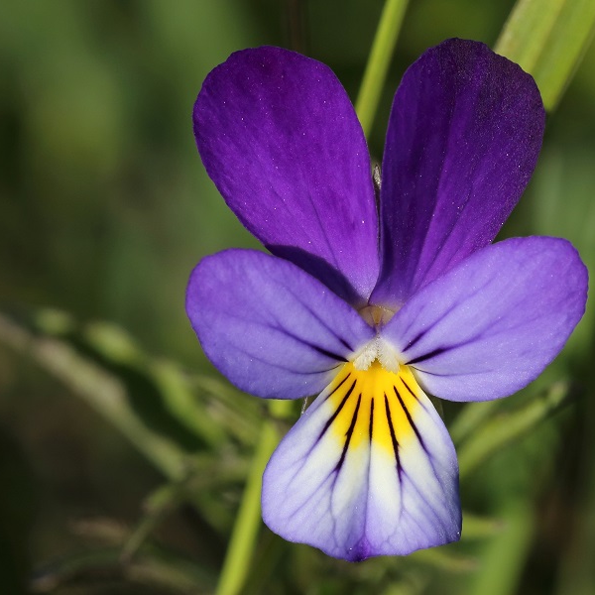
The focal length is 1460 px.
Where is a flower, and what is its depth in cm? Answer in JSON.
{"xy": [377, 282], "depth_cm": 6.9}
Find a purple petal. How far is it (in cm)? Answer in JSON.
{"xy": [452, 161], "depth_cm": 6.6}
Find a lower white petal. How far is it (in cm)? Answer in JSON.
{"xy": [366, 469], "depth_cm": 6.7}
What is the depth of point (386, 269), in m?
0.069
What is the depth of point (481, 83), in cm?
6.3
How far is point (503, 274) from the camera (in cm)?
6.4
